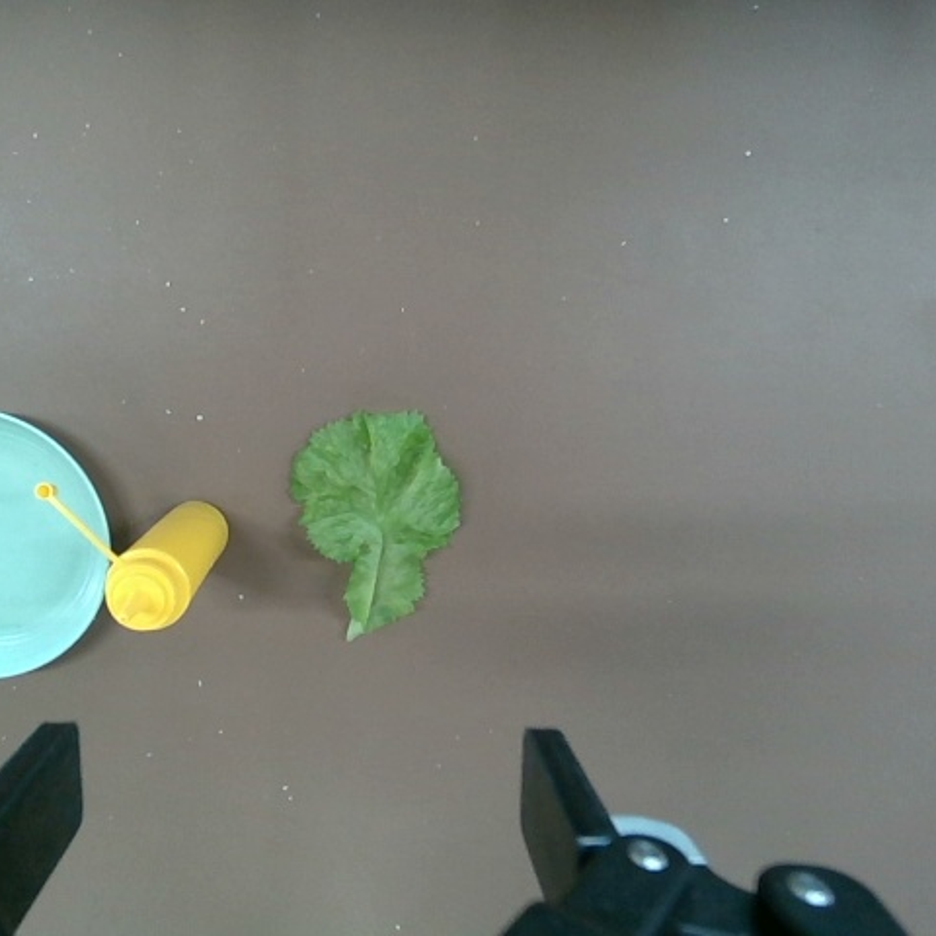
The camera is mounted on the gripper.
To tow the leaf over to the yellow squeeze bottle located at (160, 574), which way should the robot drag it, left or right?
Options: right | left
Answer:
left
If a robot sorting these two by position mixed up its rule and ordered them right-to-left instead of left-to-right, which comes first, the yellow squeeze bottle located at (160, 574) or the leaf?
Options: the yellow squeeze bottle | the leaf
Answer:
the leaf
